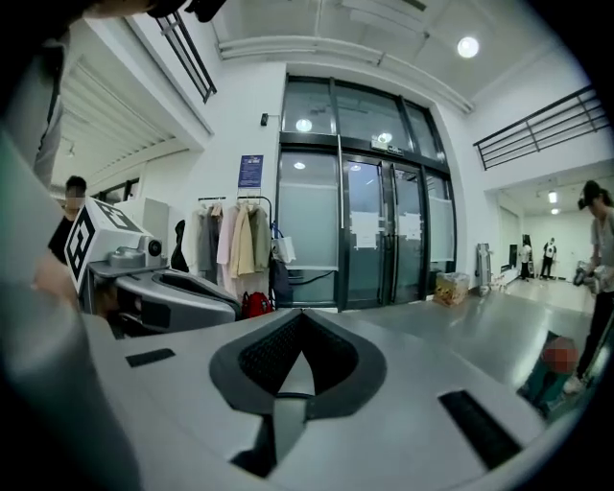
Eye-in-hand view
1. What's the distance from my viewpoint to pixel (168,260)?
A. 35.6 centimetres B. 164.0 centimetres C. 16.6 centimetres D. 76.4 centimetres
B.
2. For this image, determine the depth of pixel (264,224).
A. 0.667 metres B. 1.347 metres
B.
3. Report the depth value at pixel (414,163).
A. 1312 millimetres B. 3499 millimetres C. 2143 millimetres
C.
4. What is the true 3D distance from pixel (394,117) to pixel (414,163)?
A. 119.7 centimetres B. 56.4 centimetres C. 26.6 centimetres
A.
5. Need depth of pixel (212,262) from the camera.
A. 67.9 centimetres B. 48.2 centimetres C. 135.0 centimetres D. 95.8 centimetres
C.
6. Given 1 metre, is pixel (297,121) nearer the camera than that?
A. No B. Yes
A.
